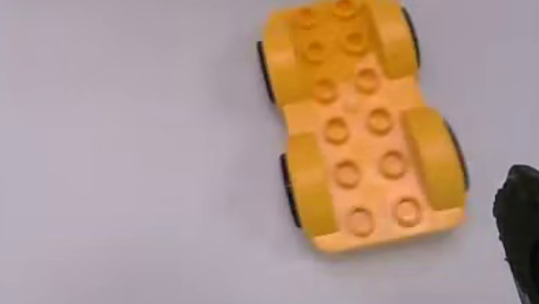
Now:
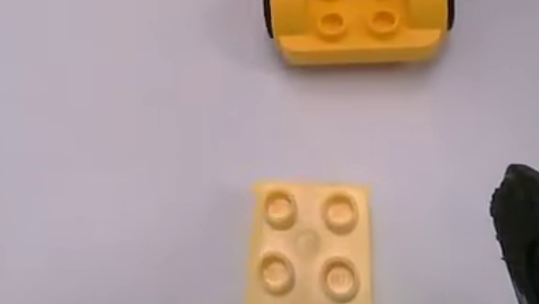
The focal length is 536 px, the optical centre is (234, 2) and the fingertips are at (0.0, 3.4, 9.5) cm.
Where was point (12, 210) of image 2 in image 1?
out of view
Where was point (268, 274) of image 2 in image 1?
out of view
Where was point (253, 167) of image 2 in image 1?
out of view
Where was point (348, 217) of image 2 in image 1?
out of view
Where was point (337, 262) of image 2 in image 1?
out of view
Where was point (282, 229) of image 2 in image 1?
out of view
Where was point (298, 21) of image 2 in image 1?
[328, 218]
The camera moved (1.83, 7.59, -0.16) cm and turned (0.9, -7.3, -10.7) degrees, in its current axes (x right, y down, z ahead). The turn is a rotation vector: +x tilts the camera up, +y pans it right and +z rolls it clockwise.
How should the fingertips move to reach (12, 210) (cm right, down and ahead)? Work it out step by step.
Match in image 1: out of view, so can't triangulate
Depth ~ 17.9 cm
Right of the camera = (x - centre x) * depth / focal length = (12 - 234) * 17.9 / 536 = -7.4 cm
Down from the camera = (y - centre y) * depth / focal length = (210 - 2) * 17.9 / 536 = 6.9 cm
From the fingertips = (right, down, depth) - fingertips = (-7.4, 6.9, 17.9) - (0.0, 3.4, 9.5) = (-7.4, 3.5, 8.4) cm
Between the fingers? no
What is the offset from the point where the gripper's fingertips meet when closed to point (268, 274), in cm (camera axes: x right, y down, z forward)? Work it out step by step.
Match in image 1: out of view, so can't triangulate
Depth ~ 13.5 cm
Right of the camera = (x - centre x) * depth / focal length = (268 - 234) * 13.5 / 536 = 0.9 cm
Down from the camera = (y - centre y) * depth / focal length = (274 - 2) * 13.5 / 536 = 6.9 cm
From the fingertips = (right, down, depth) - fingertips = (0.9, 6.9, 13.5) - (0.0, 3.4, 9.5) = (0.9, 3.5, 4.0) cm
Between the fingers? no
